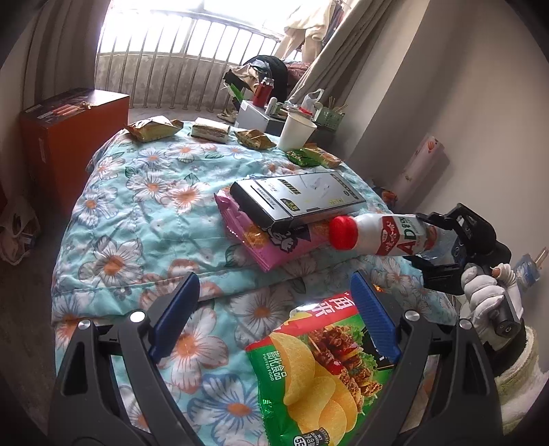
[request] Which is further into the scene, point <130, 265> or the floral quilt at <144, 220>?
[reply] That would be the floral quilt at <144, 220>.
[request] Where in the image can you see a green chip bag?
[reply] <319, 371>
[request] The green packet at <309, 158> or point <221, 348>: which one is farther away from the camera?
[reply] The green packet at <309, 158> is farther.
